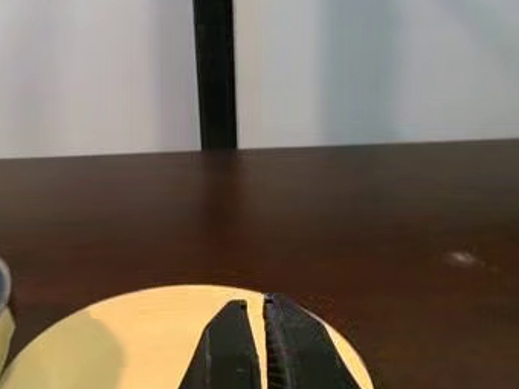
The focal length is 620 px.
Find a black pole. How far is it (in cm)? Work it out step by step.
Pixel: (212, 17)
Edge pixels: (193, 15), (232, 14)
Apparent span = √((232 - 193)² + (15 - 14)²) = 39 px
Actual span ≈ 4.7 cm
Distance from the camera = focal length · actual span / apparent span = 620 · 4.7 / 39 = 74.7 cm
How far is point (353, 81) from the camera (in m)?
0.97
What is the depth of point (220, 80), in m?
0.79
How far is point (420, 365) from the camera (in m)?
0.35
